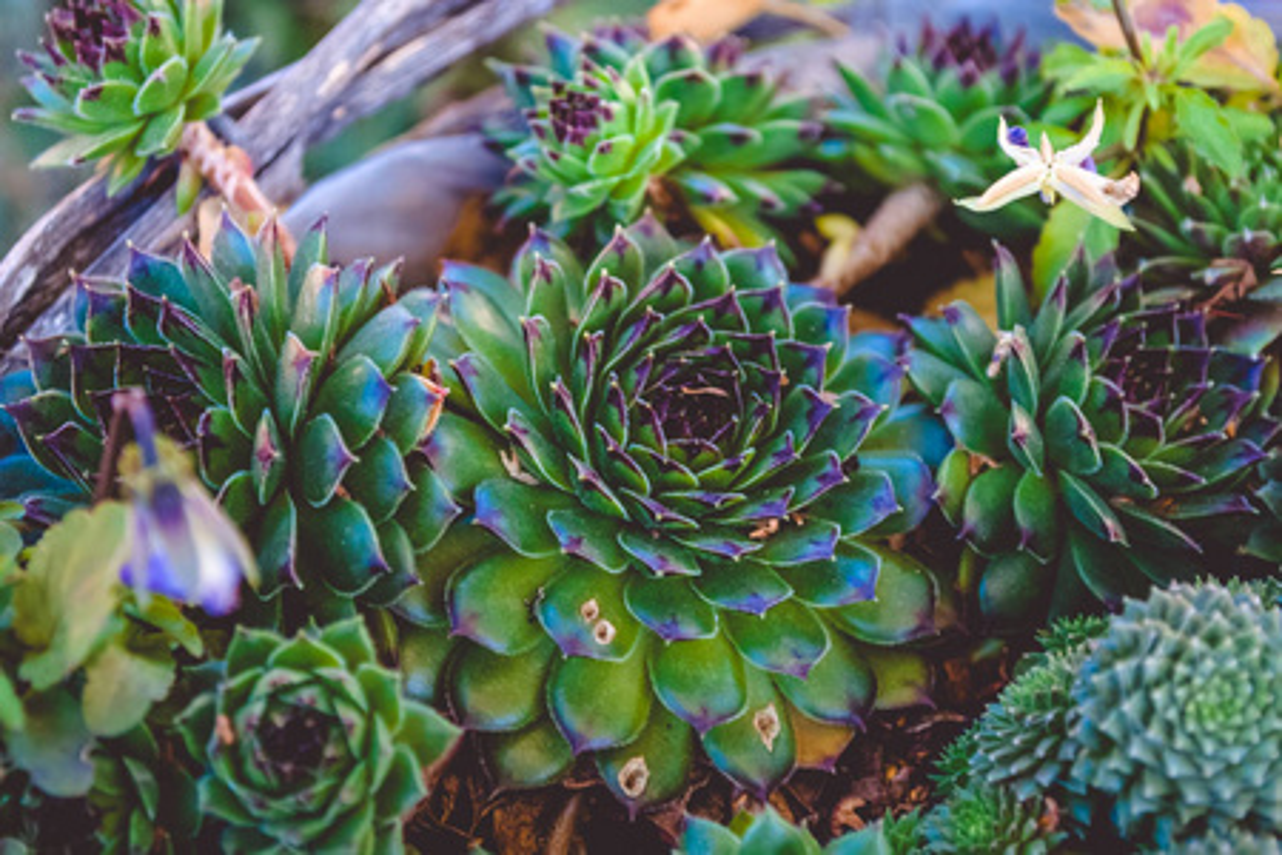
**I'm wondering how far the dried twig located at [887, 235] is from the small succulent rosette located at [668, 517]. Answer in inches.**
I get 4.8in.

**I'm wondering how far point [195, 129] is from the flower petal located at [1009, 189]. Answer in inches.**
I get 6.4in.

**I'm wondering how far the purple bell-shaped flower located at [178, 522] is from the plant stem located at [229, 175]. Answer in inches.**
I get 5.3in.

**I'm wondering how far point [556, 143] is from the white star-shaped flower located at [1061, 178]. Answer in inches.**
I get 4.3in.

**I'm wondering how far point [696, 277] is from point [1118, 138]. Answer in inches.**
I get 3.9in.

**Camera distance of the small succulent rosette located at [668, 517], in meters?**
I'd estimate 0.304m.

